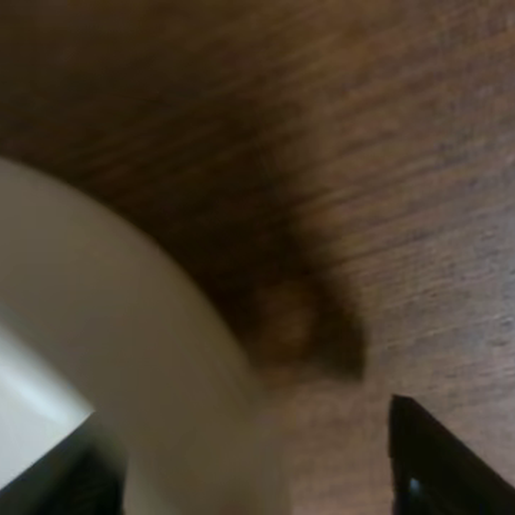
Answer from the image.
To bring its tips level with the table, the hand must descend 2.1 cm.
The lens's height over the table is 9.8 cm.
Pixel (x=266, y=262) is 0.0 cm above the table.
